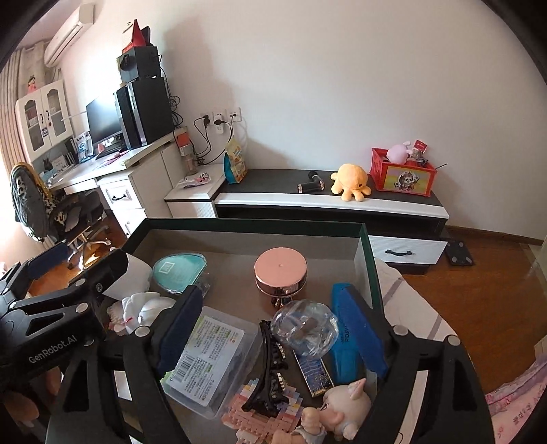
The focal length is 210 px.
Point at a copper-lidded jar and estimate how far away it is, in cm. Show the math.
Location: (280, 273)
Endpoints: (254, 272), (306, 272)
Apparent size = 306 − 254 = 52 px
Actual size ≈ 4.4 cm
Distance = focal length × actual size ÷ apparent size = 210 × 4.4 ÷ 52 = 17.8 cm
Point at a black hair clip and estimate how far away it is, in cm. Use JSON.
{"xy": [270, 369], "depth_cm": 13.4}
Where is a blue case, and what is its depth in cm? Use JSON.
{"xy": [344, 354], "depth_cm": 14.3}
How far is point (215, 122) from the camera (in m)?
1.06
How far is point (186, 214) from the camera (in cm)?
107.3
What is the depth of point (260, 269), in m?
0.18
